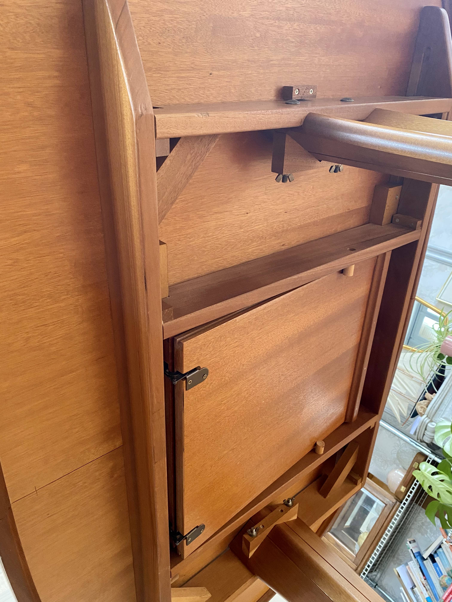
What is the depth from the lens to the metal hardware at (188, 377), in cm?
64.1
